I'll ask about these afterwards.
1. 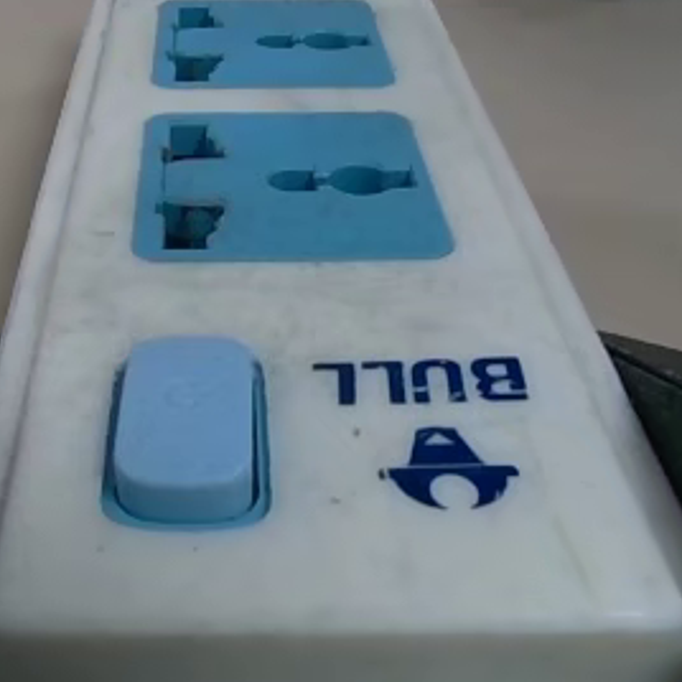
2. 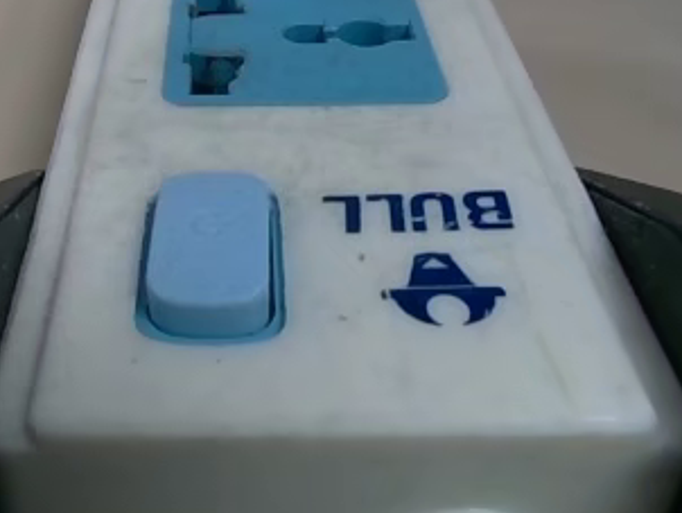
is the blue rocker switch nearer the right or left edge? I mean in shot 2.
left
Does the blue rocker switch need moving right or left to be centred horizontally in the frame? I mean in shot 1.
right
